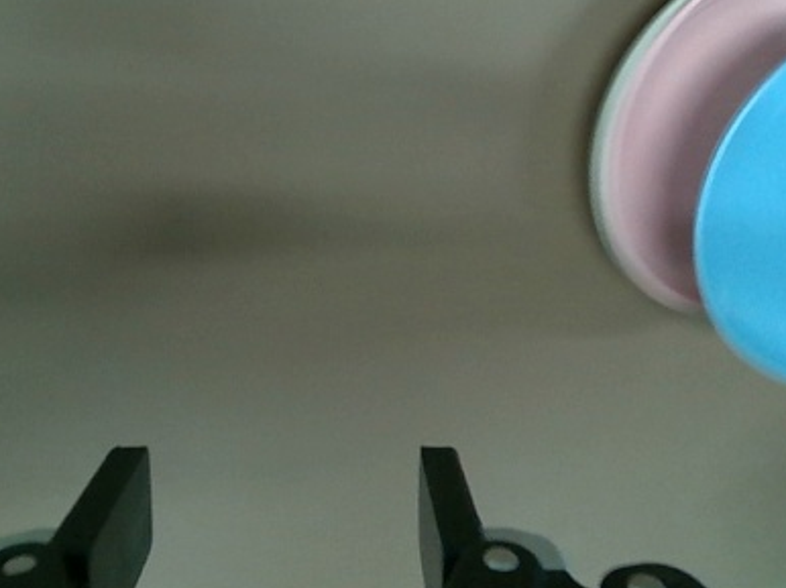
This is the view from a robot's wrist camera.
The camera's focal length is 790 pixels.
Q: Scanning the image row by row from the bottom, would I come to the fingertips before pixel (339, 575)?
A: no
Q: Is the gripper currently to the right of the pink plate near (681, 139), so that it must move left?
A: no
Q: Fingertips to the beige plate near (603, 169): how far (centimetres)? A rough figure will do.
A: about 29 centimetres
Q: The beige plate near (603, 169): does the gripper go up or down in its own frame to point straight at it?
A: up
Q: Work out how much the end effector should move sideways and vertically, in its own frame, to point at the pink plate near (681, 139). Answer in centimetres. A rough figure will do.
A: 19 centimetres right, then 7 centimetres up
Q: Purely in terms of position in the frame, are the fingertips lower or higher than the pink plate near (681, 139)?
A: lower
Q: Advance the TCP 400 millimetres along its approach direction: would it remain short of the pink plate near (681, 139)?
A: no
